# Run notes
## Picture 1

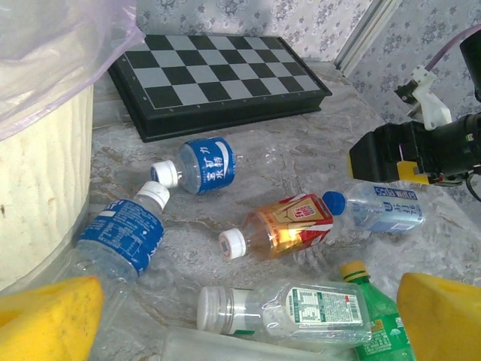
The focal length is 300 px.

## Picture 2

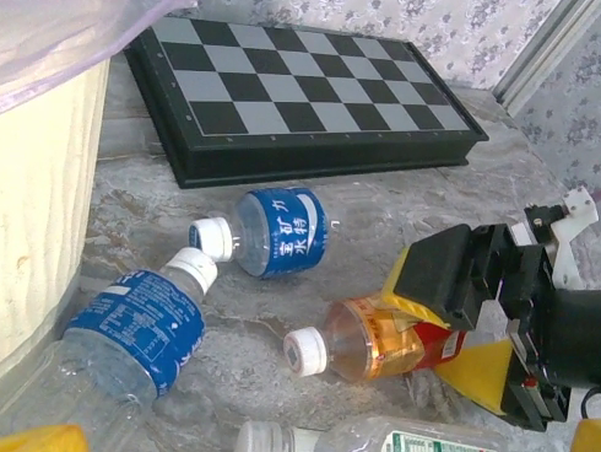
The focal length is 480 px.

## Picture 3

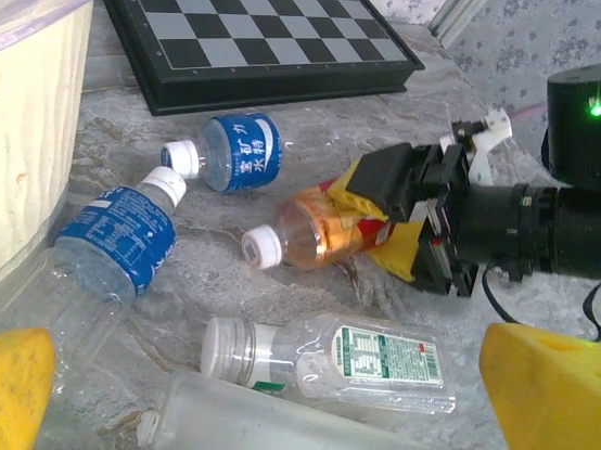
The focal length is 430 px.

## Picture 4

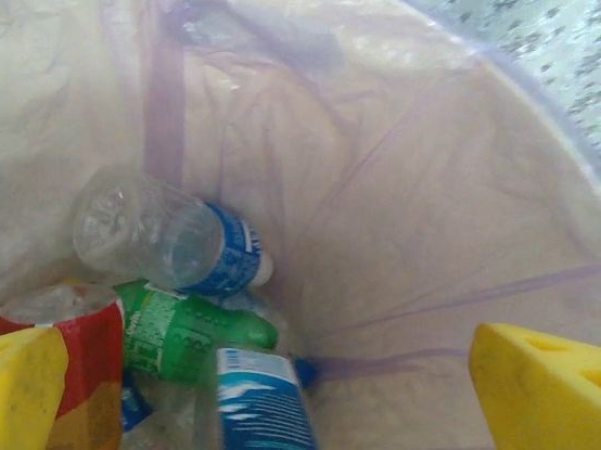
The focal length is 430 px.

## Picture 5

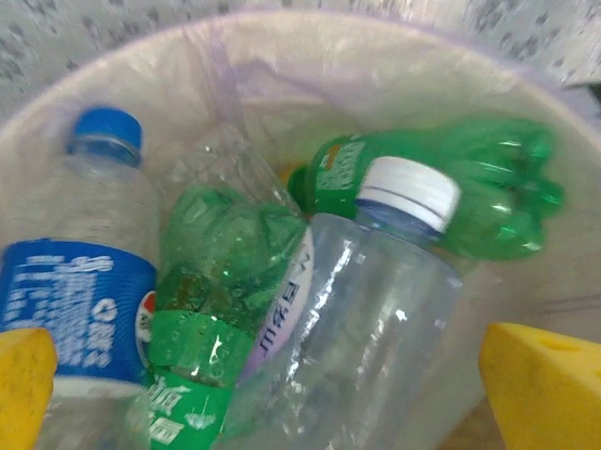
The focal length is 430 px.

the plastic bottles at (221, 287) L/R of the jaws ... left
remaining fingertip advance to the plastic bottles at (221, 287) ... 0.072 meters
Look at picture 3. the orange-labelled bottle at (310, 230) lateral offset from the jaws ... 0.034 meters to the right
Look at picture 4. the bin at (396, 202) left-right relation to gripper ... right
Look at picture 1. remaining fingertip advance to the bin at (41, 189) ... 0.074 meters
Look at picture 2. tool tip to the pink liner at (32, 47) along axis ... 0.038 meters
